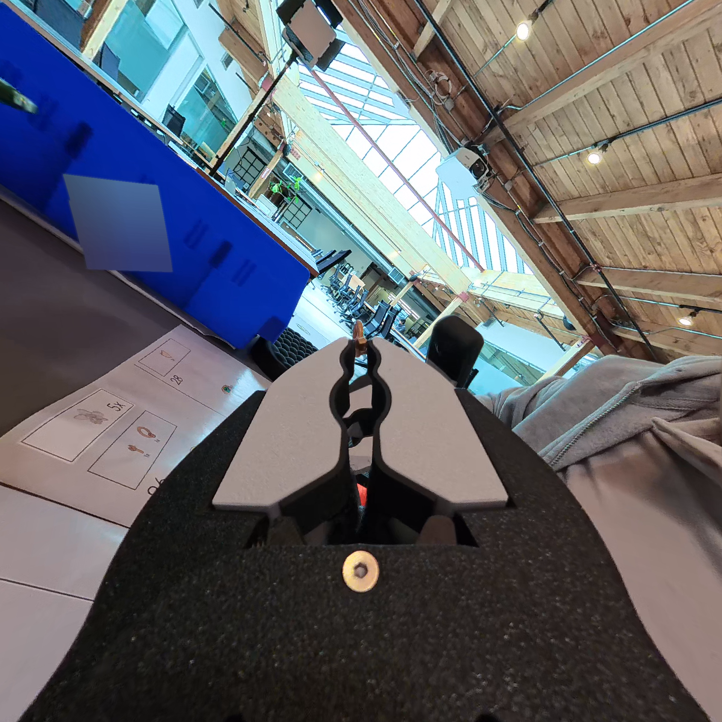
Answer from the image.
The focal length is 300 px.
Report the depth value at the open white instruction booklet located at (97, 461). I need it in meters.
0.127 meters.
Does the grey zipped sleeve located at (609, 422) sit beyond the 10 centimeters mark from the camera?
Yes.
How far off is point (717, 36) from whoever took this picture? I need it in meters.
1.836 meters.
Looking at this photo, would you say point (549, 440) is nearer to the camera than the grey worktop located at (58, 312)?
No.
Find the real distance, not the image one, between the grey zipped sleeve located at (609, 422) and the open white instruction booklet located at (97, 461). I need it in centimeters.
36.0 centimeters.
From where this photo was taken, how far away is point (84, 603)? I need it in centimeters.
9.2 centimeters.
